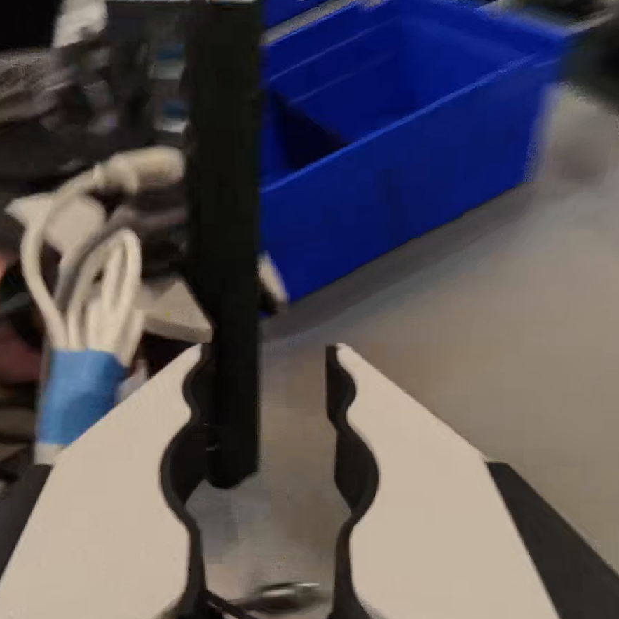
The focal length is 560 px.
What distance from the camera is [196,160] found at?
16.7cm

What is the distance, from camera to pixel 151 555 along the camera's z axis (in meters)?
0.071

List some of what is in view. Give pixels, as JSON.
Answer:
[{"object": "floppy cables", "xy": [83, 288]}]

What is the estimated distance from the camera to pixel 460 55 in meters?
0.510

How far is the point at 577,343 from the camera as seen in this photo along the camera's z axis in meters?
0.354

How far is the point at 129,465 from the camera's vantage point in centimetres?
8.8

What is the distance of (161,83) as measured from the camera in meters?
0.168
